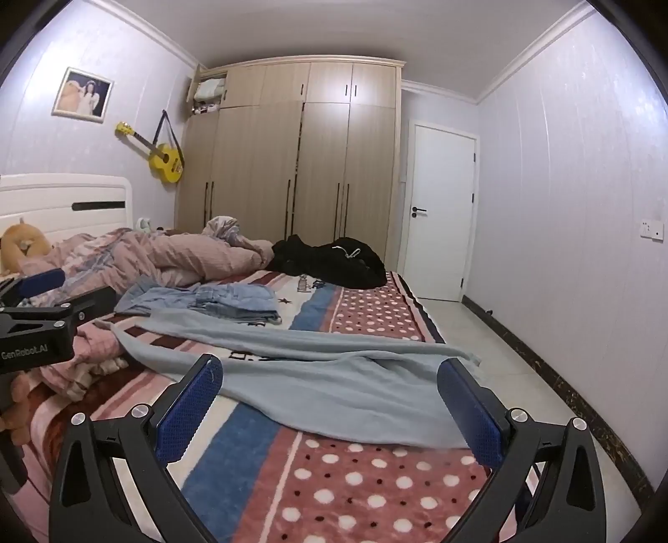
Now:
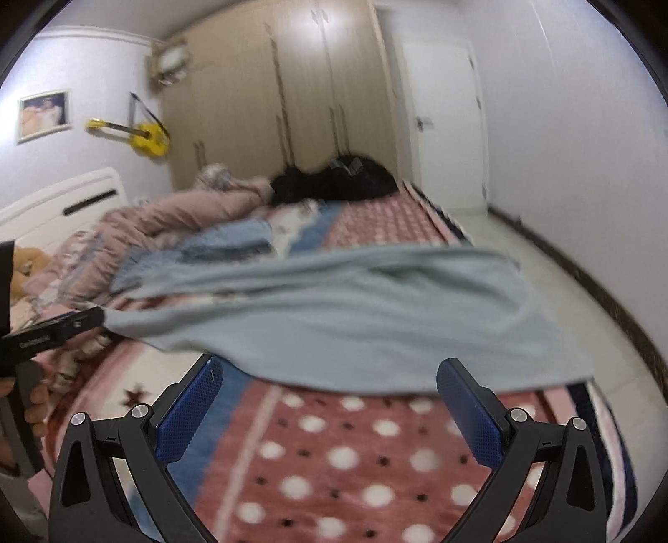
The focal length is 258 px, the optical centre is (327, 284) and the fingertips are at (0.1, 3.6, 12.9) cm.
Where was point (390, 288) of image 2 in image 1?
[381, 374]
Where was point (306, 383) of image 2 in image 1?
[321, 432]
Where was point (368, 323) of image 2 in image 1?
[364, 397]
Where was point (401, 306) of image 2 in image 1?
[388, 388]
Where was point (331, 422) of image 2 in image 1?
[343, 458]
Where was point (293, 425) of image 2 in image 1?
[316, 459]
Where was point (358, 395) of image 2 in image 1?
[359, 443]
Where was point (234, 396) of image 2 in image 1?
[269, 436]
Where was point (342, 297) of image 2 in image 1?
[345, 376]
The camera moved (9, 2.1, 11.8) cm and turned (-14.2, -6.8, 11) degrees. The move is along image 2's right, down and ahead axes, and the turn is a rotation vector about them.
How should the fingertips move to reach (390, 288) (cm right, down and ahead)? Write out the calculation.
In image 1: (381, 374)
Lens distortion: too large to triangulate
Depth by eye ≈ 36.4 cm
Right of the camera ≈ 9.1 cm
Down from the camera ≈ 0.6 cm
Offset = (right, down, depth) - fingertips = (9.1, 0.6, 36.4) - (0.1, 3.6, 12.9) = (9.0, -3.0, 23.5) cm
Would the fingertips close on that exact spot? no
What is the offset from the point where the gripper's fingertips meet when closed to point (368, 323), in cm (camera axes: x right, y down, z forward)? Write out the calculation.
In image 1: (364, 397)
Lens distortion: too large to triangulate
Depth by eye ≈ 31.4 cm
Right of the camera ≈ 5.1 cm
Down from the camera ≈ 4.9 cm
Offset = (right, down, depth) - fingertips = (5.1, 4.9, 31.4) - (0.1, 3.6, 12.9) = (5.0, 1.3, 18.5) cm
Would the fingertips close on that exact spot? no
